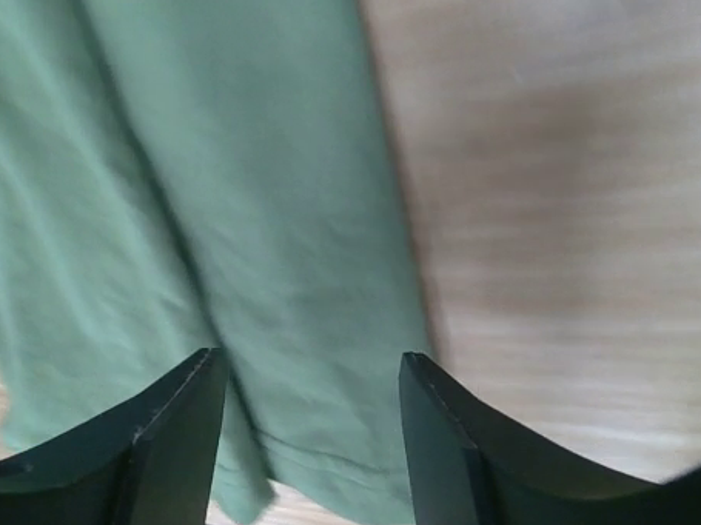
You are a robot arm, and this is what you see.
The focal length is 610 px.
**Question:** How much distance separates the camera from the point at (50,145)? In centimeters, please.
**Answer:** 20.7 cm

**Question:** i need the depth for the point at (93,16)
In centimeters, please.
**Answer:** 17.7 cm

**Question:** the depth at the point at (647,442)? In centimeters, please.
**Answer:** 16.0 cm

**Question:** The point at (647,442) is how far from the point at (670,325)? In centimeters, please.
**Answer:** 3.5 cm

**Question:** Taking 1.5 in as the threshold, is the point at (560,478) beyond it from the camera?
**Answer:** yes

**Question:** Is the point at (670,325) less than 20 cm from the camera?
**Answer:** yes

